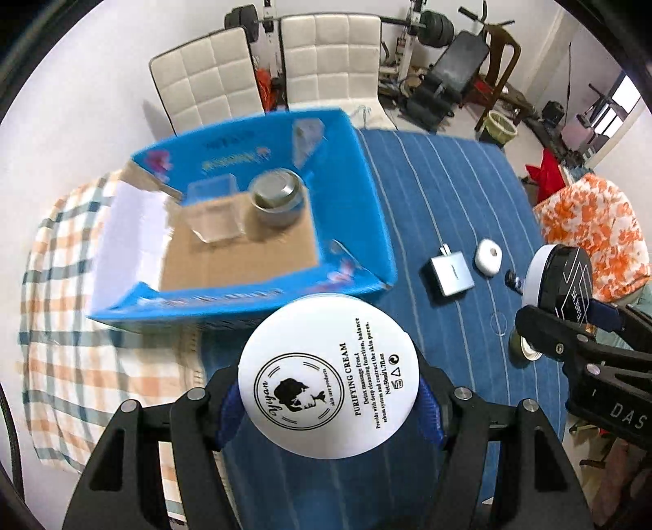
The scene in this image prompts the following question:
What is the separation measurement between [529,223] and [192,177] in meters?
0.60

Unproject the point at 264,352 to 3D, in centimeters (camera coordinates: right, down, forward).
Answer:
(-2.2, 2.6, 8.4)

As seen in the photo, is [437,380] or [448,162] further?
[448,162]

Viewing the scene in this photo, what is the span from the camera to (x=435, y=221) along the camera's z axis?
0.35 metres

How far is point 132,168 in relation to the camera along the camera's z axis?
0.26 meters

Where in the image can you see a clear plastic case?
(214,214)

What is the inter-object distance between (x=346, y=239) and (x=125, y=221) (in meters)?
0.31

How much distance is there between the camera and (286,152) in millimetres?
318

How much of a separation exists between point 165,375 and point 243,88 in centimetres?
99.6

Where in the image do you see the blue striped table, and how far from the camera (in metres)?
(448, 196), 0.368 metres

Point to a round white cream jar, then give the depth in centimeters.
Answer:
[328, 375], 8.2 centimeters

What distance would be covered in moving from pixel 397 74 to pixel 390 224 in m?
2.00

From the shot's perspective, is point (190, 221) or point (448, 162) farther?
point (448, 162)

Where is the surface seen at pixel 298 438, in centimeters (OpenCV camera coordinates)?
(-1.1, 6.0, 8.0)

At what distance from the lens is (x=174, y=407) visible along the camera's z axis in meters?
0.06

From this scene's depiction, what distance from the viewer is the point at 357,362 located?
0.08m

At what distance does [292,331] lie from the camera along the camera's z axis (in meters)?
0.08

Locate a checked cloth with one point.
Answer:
[61,285]

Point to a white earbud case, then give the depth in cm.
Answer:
[488, 257], 31.6 cm

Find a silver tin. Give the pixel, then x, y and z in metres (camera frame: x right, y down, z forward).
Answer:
[278,202], at (-0.059, -0.091, 0.289)

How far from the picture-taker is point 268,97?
1.31 metres

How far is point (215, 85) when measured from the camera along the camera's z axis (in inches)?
26.80

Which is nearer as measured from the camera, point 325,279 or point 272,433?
point 272,433
